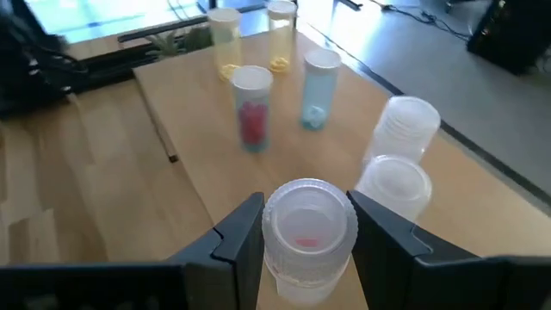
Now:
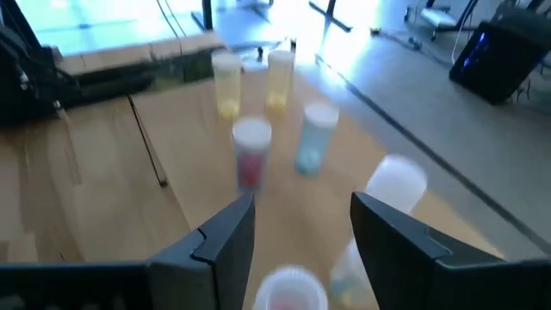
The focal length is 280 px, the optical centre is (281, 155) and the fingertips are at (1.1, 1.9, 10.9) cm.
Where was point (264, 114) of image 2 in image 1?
[266, 67]
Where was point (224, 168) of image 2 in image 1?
[227, 130]
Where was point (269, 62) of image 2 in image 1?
[271, 18]
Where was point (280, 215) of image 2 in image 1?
[286, 168]
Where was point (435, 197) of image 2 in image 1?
[447, 142]
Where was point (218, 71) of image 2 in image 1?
[216, 27]
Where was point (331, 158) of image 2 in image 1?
[336, 114]
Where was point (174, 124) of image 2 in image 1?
[175, 89]
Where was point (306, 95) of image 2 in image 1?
[308, 48]
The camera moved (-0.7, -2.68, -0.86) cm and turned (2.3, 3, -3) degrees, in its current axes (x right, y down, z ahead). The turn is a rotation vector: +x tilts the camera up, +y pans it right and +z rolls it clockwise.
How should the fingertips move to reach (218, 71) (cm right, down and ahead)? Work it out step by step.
In image 1: (216, 27)
Lens distortion: small
Corrected for the turn = (216, 27) rotated by (-2.3, -3, 3) degrees = (208, 35)
Disparity in y = 35 - 71 = -36 px
Pixels from centre = 35 - 155 = -120 px
Depth = (focal length * move down - pixels from centre * move ahead) / disparity = (280 * (-2.68) - (-120) * (-0.86)) / (-36) = (-750.4 - 103.2) / (-36) = -853.6 / (-36) = 23.7 cm
Right of the camera = (x - centre x) * depth / focal length = (218 - 281) * 23.7 / 280 = -5.3 cm
Down from the camera = (y - centre y) * depth / focal length = (71 - 155) * 23.7 / 280 = -7.1 cm
Offset = (right, down, depth) - fingertips = (-5.3, -7.1, 23.7) - (1.1, 1.9, 10.9) = (-6.4, -9.0, 12.8) cm
Would the fingertips close on that exact spot? no
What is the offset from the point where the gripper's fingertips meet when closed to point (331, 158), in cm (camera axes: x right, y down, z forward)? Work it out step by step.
In image 1: (336, 114)
Lens distortion: small
Corrected for the turn = (336, 114) rotated by (-2.3, -3, 3) degrees = (322, 128)
Disparity in y = 128 - 158 = -30 px
Pixels from centre = 128 - 155 = -27 px
Depth = (focal length * move down - pixels from centre * move ahead) / disparity = (280 * (-2.68) - (-27) * (-0.86)) / (-30) = (-750.4 - 23.22) / (-30) = -773.62 / (-30) = 25.8 cm
Right of the camera = (x - centre x) * depth / focal length = (331 - 281) * 25.8 / 280 = 4.6 cm
Down from the camera = (y - centre y) * depth / focal length = (158 - 155) * 25.8 / 280 = 0.3 cm
Offset = (right, down, depth) - fingertips = (4.6, 0.3, 25.8) - (1.1, 1.9, 10.9) = (3.5, -1.6, 14.9) cm
Would the fingertips close on that exact spot? no
